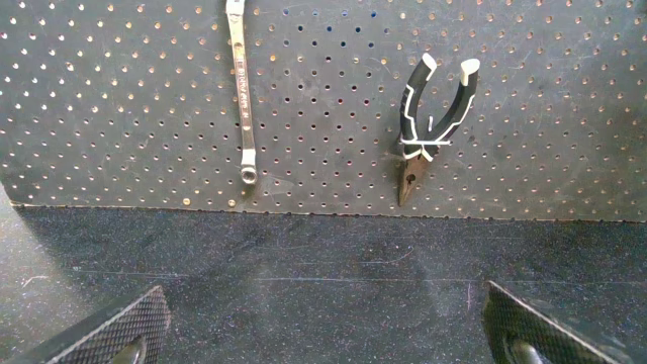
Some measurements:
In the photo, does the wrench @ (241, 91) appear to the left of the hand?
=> yes
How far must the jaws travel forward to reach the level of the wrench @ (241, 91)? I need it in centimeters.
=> 23.4
